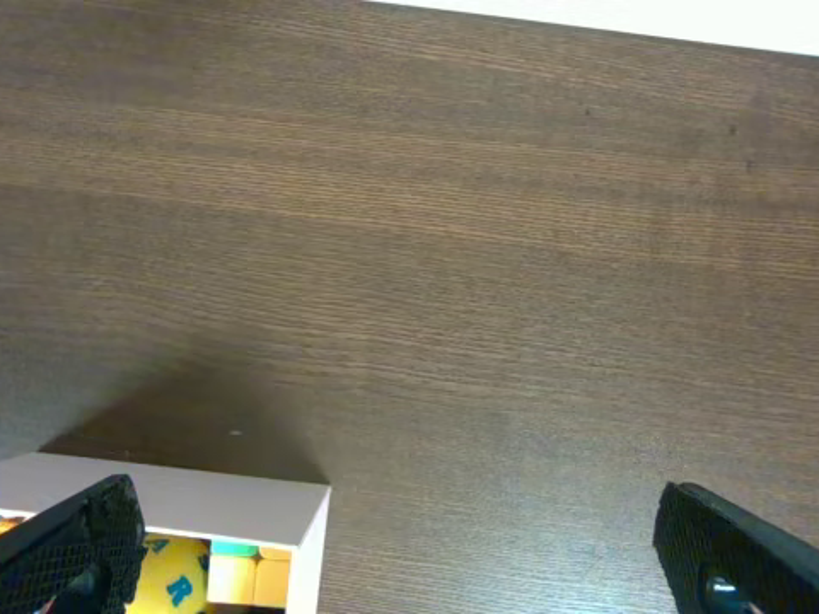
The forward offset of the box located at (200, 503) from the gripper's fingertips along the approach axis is 0.140 m.
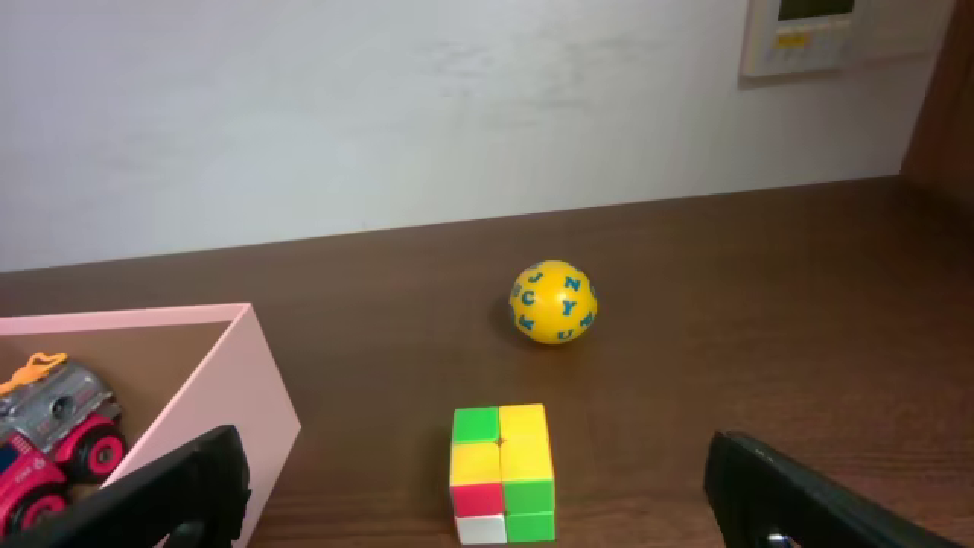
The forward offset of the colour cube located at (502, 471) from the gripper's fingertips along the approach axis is 0.102 m.
